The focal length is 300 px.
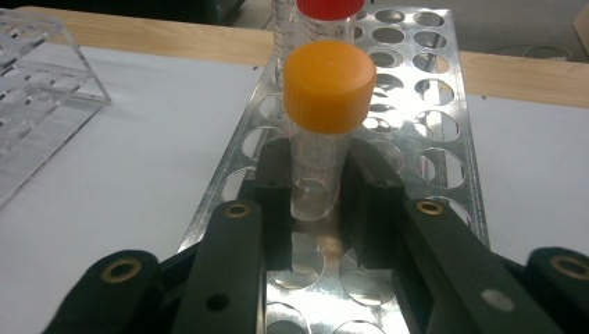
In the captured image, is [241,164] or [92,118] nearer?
[241,164]

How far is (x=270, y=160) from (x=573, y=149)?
24.7 centimetres

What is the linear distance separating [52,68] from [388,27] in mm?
256

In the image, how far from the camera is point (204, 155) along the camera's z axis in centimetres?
22.2

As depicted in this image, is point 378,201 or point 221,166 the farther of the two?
point 221,166

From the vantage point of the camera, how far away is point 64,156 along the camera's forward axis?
22.5cm

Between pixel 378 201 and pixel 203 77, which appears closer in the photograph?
pixel 378 201

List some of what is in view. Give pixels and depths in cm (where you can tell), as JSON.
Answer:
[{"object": "white table", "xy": [146, 167], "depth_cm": 21.7}, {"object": "orange cap", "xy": [324, 118], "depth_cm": 6.0}, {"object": "metal rack", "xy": [429, 131], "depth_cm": 12.8}, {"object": "clear plastic rack", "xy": [42, 89]}, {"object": "red cap", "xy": [327, 7]}]

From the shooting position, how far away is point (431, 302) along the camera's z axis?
2.46 inches

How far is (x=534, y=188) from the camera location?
19.9 centimetres

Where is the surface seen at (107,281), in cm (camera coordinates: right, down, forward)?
(-3.3, 2.0, 5.3)

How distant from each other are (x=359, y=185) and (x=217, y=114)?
0.628 feet

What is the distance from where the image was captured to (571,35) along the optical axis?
1.566 m

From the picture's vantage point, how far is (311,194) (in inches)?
3.57

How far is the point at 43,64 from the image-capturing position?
0.787 feet

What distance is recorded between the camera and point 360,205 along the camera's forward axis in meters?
0.081

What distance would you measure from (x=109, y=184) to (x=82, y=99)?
101 millimetres

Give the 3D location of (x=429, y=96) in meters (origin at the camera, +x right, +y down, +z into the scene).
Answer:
(0.064, -0.033, 0.142)
